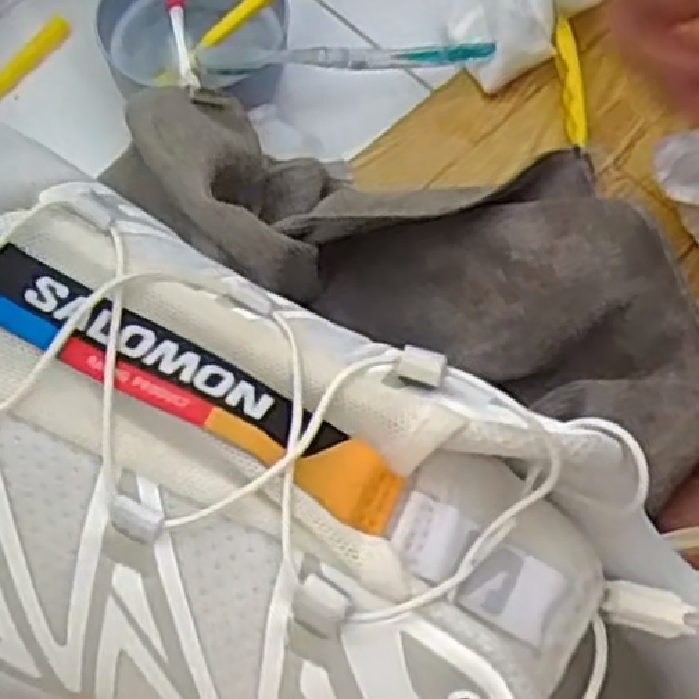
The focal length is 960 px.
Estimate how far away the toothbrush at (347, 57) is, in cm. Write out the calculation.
Opposite edges: (202, 64), (493, 55)
Actual size across the view ≈ 16.8 cm
Apparent size = sqrt((493 - 202)^2 + (64 - 55)^2) = 291 px
Depth = focal length * actual size / apparent size = 960 * 16.8 / 291 = 55.4 cm
